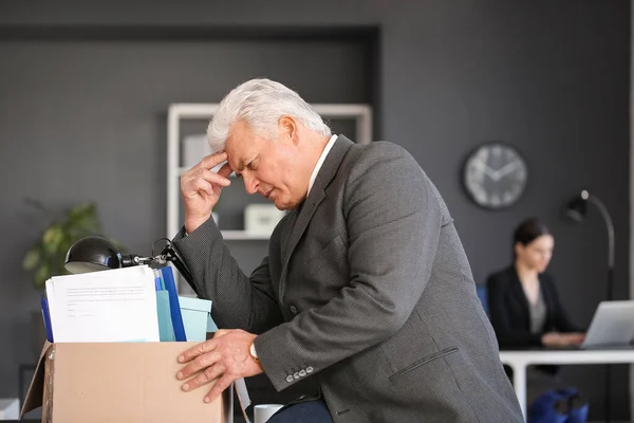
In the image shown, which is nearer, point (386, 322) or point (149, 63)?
point (386, 322)

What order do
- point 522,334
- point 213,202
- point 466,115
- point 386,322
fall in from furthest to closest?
1. point 466,115
2. point 522,334
3. point 213,202
4. point 386,322

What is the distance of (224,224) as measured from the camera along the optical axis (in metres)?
6.67

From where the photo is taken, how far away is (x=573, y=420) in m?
4.55

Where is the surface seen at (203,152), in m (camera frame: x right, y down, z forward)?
(-0.75, -0.39, 6.42)

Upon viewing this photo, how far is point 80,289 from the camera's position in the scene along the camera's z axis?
1.95 meters

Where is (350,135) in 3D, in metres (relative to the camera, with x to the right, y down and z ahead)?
(0.23, -0.52, 6.68)

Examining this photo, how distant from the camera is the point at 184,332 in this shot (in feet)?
6.75

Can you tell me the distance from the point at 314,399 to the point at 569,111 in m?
4.62

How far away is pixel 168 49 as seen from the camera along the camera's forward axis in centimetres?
674

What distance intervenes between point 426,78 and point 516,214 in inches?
41.3

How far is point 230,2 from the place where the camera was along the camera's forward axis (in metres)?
6.19

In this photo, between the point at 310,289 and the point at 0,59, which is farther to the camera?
the point at 0,59

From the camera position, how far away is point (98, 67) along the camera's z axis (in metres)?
6.70

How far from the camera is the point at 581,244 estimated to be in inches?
248

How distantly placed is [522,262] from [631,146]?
5.53ft

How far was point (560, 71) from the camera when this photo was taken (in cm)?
633

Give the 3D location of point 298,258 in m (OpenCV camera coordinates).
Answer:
(-0.04, 0.10, 2.14)

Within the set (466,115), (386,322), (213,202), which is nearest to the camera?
(386,322)

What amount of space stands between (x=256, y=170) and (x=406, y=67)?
4177 millimetres

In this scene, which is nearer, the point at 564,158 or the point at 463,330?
the point at 463,330

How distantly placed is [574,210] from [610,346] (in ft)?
5.31

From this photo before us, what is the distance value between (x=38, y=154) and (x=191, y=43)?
1313 mm
